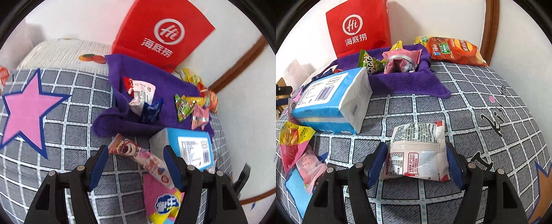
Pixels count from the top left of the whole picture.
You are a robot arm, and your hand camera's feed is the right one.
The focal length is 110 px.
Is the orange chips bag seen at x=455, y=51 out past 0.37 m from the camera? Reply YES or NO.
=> NO.
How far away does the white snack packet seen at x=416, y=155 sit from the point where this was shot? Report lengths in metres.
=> 0.093 m.
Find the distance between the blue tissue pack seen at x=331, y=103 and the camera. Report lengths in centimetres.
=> 8.9 cm.
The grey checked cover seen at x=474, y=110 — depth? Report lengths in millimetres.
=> 152 mm.
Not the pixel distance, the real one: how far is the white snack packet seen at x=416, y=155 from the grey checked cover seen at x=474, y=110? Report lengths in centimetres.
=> 11.9 cm.
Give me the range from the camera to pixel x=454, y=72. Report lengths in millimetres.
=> 229 mm.
